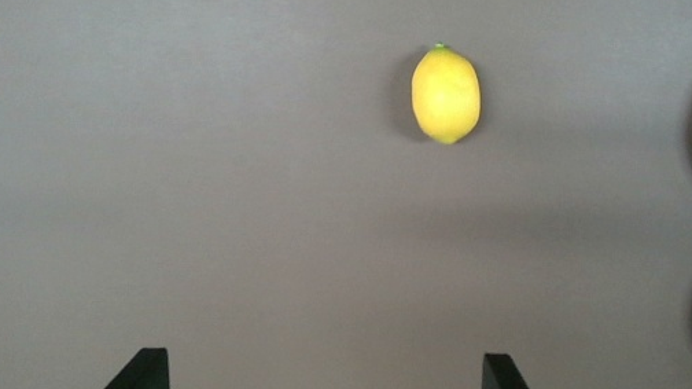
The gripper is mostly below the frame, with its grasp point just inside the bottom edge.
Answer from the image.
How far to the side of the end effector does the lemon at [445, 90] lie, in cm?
Should be 9 centimetres to the right.
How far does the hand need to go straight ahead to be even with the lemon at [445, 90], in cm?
33 centimetres along the approach axis.
